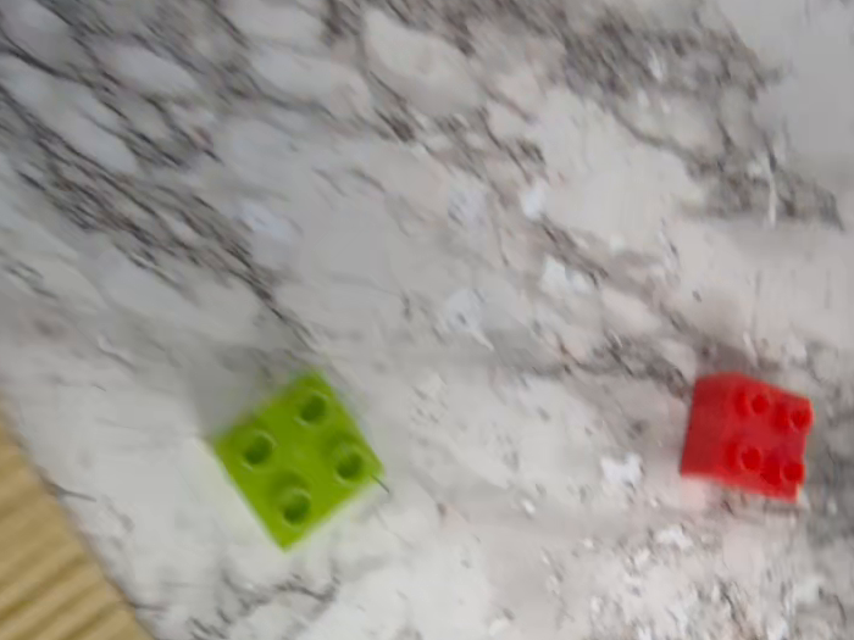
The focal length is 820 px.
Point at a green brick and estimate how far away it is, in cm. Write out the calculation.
Pixel: (297, 456)
Edges: (245, 497), (352, 419)
Apparent span = √((352 − 245)² + (497 − 419)²) = 132 px
Actual span ≈ 3.2 cm
Depth = focal length × actual span / apparent span = 820 × 3.2 / 132 = 19.9 cm
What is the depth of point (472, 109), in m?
0.247
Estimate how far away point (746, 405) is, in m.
0.257
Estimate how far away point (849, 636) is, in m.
0.284
